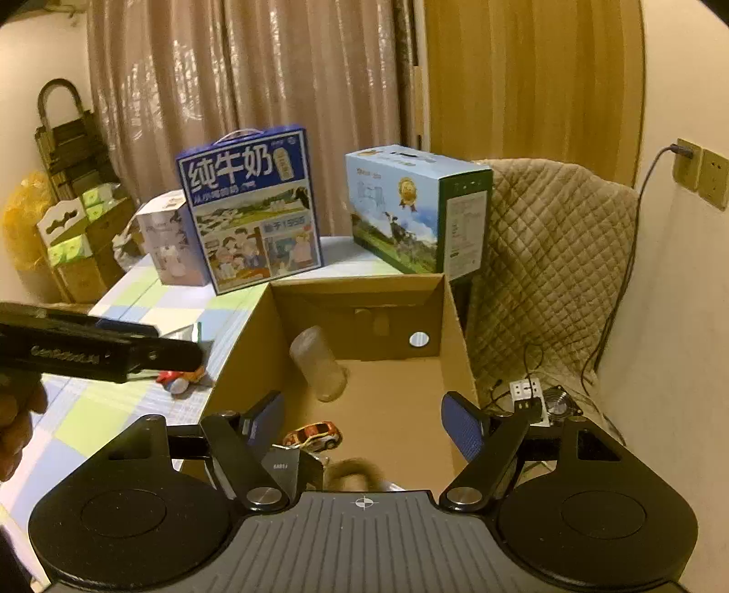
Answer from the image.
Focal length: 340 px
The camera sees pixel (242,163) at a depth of 50.5 cm.
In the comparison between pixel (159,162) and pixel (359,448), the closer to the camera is pixel (359,448).
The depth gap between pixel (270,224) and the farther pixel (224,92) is 65.7 cm.
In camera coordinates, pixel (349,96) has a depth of 124.8 cm.
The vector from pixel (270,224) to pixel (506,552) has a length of 61.2 cm.
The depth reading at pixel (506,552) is 4.2 cm.
